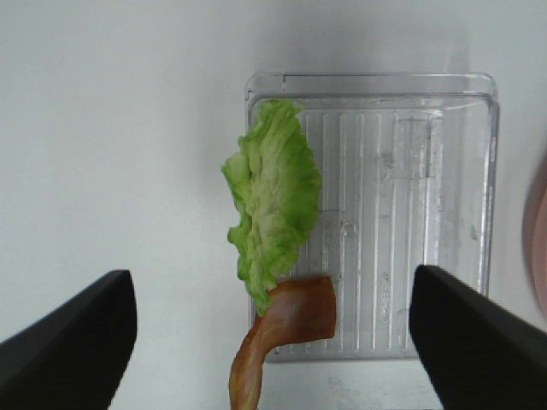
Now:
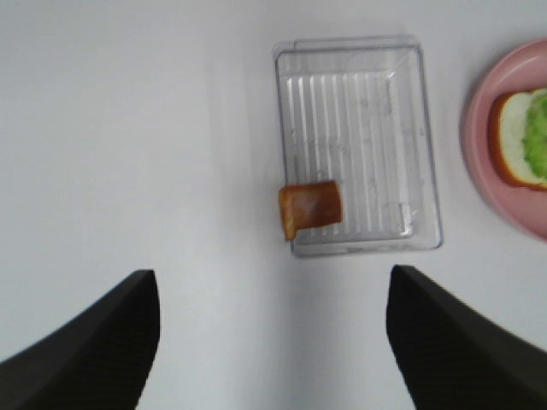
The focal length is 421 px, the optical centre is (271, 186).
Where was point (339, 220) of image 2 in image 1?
[330, 336]
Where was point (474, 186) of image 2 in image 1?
[534, 290]
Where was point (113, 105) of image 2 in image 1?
out of view
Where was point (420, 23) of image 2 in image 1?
[495, 30]
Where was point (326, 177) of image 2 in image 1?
[319, 268]
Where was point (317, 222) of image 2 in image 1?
[298, 336]
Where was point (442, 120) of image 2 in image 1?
[503, 191]
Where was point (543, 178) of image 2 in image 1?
out of view
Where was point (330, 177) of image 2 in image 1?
[324, 269]
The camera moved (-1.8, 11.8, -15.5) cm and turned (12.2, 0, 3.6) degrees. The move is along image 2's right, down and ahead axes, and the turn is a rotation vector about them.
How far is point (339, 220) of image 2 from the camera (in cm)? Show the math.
Same point in image 1: (330, 336)
Lens distortion: small
With the camera's turn undone = (330, 336) rotated by (-12.2, 0, -3.6) degrees = (350, 442)
Parallax in y = 442 − 220 = 222 px
Pixels from centre = 442 − 186 = 256 px
Depth = (focal length × move down − pixels from centre × move ahead) / parallax = (421 × 11.8 − 256 × (-15.5)) / 222 = (4967.8 − (-3968)) / 222 = 8935.8 / 222 = 40.3 cm
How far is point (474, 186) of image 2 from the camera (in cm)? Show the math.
Same point in image 1: (534, 290)
Lens distortion: small
With the camera's turn undone = (534, 290) rotated by (-12.2, 0, -3.6) degrees = (563, 373)
Parallax in y = 373 − 186 = 187 px
Pixels from centre = 373 − 186 = 187 px
Depth = (focal length × move down − pixels from centre × move ahead) / parallax = (421 × 11.8 − 187 × (-15.5)) / 187 = (4967.8 − (-2898.5)) / 187 = 7866.3 / 187 = 42.1 cm
